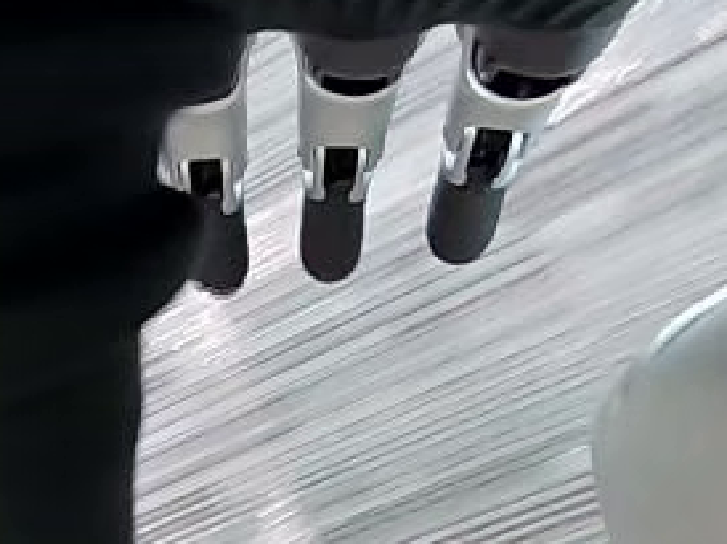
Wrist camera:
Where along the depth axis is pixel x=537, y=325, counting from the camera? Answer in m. around 0.567 meters
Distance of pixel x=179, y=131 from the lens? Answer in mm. around 140 millimeters
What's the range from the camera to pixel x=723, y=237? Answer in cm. around 53.9 centimeters
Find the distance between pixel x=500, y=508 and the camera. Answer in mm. around 558 millimeters
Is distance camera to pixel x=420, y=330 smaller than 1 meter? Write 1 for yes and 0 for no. 1
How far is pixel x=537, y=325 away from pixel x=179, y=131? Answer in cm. around 45.7 centimeters
